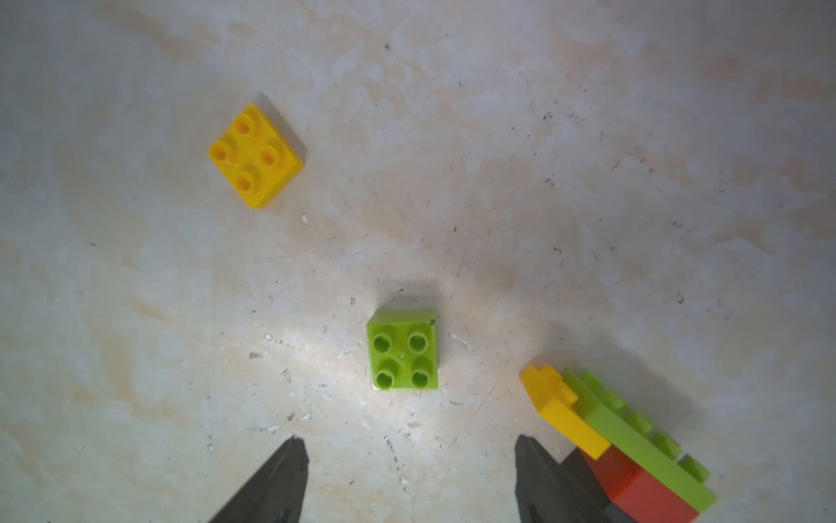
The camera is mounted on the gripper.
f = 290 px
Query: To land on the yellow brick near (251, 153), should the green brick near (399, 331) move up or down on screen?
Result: up
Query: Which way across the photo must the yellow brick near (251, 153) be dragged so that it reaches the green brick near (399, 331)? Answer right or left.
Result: right
